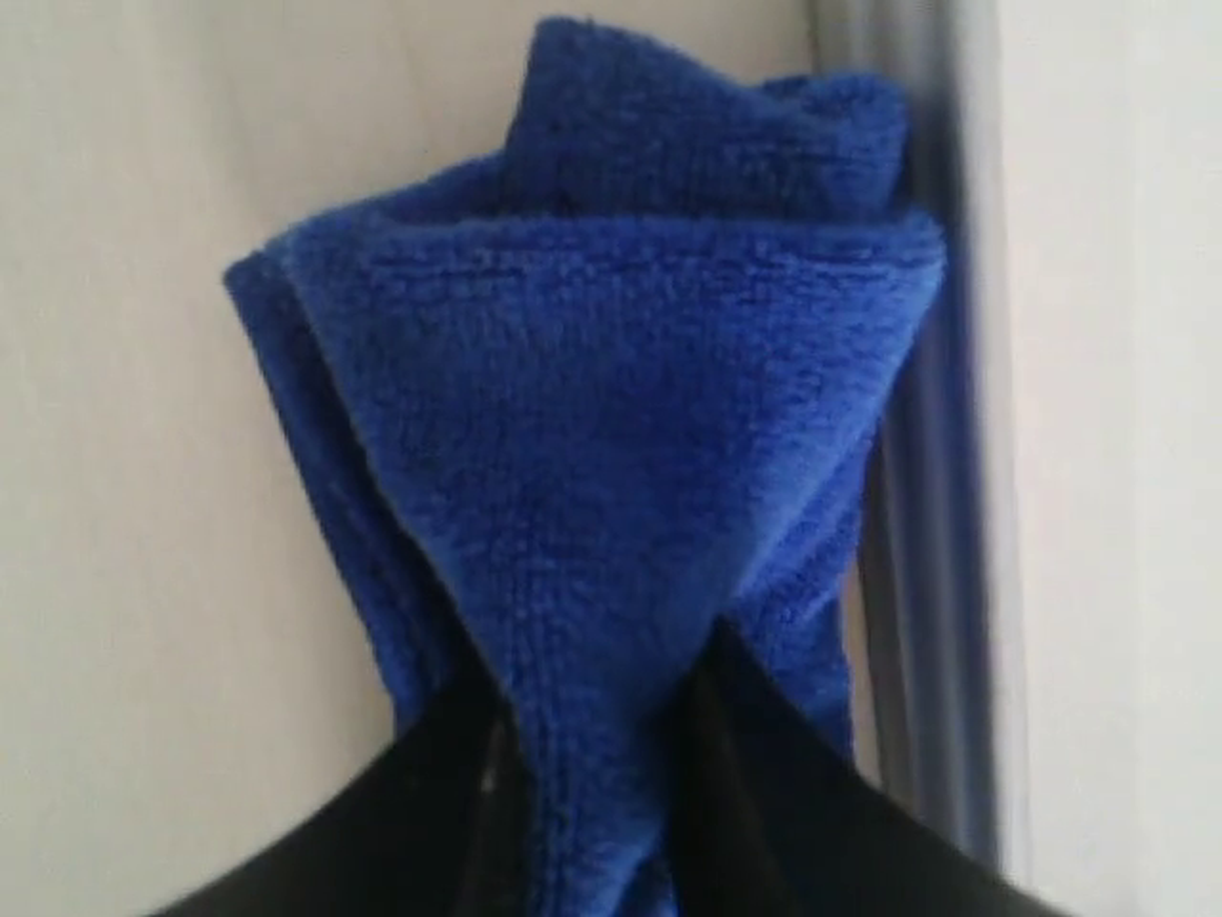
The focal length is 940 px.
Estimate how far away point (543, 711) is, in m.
0.087
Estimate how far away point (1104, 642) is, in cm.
15.3
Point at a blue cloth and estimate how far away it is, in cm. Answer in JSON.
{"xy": [613, 421], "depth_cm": 9.2}
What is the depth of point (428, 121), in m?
0.120
